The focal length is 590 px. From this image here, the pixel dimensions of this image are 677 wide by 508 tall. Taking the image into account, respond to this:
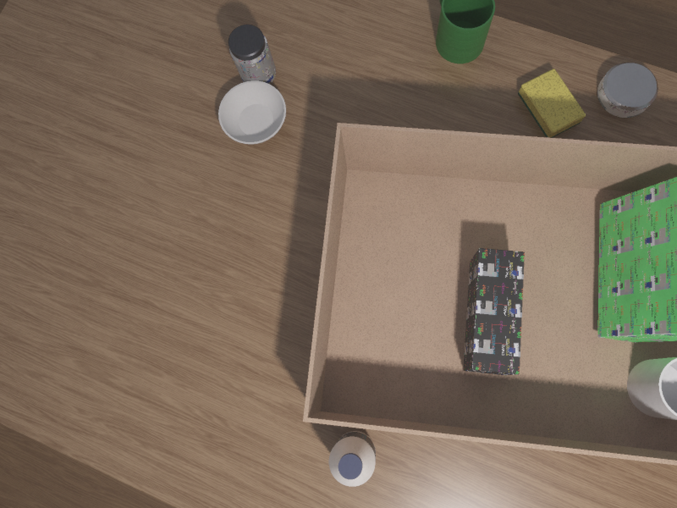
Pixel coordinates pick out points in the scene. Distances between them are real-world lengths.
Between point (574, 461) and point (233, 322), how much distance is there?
552 millimetres

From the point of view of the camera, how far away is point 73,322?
951 mm

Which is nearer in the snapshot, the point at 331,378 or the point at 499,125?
the point at 331,378

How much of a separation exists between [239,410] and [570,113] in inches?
27.65

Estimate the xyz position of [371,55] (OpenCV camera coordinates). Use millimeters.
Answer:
(58, -344, 1018)

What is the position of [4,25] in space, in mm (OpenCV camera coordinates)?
(-614, -420, 1081)

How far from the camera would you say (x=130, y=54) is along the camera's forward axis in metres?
1.050

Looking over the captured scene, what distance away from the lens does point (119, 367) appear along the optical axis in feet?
3.053

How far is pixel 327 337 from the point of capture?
2.912 ft

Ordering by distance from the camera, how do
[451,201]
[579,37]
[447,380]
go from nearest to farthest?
[447,380], [451,201], [579,37]

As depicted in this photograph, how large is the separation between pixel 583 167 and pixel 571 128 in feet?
0.447

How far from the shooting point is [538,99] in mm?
949

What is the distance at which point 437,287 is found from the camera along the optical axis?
3.021 feet

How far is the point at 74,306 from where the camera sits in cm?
95.7

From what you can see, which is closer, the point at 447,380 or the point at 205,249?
the point at 447,380

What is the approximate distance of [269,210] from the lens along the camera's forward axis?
0.970 metres

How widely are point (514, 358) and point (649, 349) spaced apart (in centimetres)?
23.8
